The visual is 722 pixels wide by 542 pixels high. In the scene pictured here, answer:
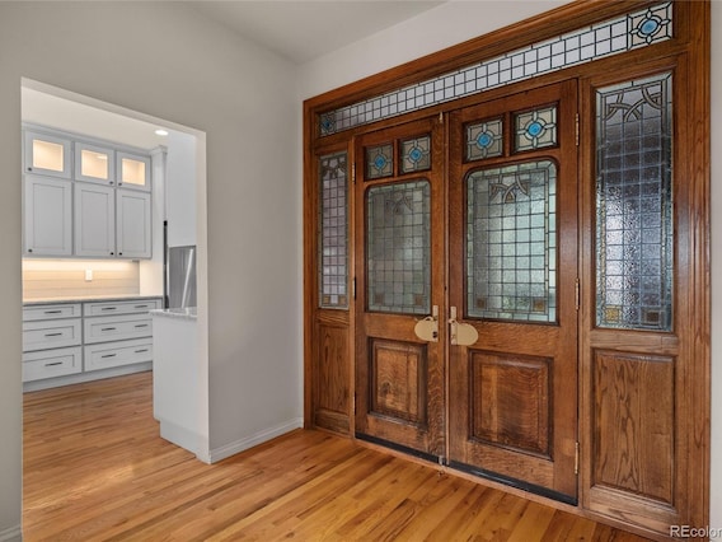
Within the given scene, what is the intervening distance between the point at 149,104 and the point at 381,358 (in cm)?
226

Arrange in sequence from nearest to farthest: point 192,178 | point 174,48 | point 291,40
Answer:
point 174,48
point 291,40
point 192,178

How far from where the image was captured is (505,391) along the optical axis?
251cm

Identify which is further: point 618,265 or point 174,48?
point 174,48

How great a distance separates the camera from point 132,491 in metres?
2.41

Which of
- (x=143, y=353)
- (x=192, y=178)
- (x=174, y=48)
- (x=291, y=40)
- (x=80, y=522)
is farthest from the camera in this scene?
(x=143, y=353)

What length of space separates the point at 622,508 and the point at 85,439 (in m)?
3.60

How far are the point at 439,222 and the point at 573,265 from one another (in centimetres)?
84

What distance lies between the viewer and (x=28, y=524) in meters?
2.06

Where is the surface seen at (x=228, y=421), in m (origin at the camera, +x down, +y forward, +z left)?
(1.07, 2.92, 0.95)

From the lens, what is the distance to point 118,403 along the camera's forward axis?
4079mm

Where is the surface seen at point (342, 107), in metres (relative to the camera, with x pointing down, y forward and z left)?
(-1.30, 3.29, 0.15)

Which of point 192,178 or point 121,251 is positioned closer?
point 192,178

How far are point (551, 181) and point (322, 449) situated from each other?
2.35 m

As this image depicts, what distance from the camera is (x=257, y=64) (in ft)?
10.3

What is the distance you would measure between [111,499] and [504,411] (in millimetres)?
2332

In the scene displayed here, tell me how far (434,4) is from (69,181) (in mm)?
4710

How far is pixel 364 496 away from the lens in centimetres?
240

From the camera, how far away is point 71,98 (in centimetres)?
218

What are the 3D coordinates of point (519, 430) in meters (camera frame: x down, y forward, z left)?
(0.93, 2.45, -0.92)

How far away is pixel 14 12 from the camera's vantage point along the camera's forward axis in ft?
6.34

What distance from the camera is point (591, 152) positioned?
87.6 inches

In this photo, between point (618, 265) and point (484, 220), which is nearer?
point (618, 265)
